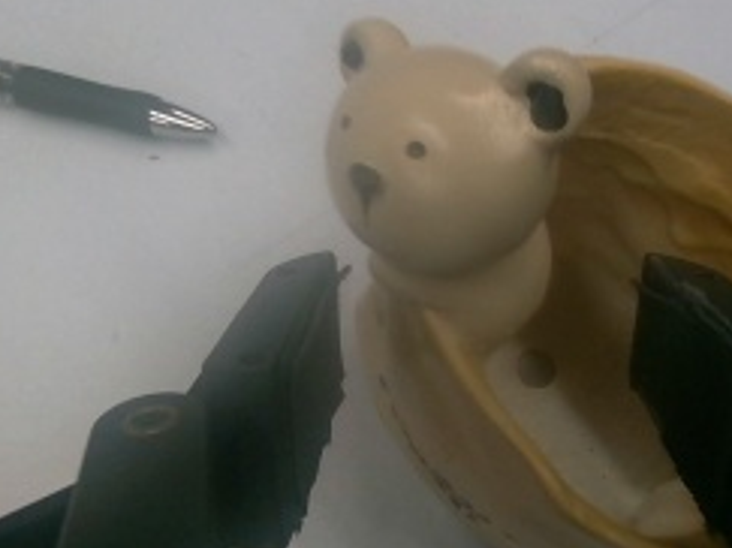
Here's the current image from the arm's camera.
Looking at this photo, what's the depth of pixel (46, 185)?
[A] 38.2 centimeters [B] 18.4 centimeters
B
How far away does the bear-shaped wooden holder at (444, 170) sit from the point where this was shot?
[A] 13.5 centimeters [B] 4.3 centimeters [C] 7.6 centimeters [D] 2.4 centimeters
C
Tell me the distance from the viewpoint to pixel (287, 82).
[A] 10.9 centimeters [B] 19.6 centimeters
B
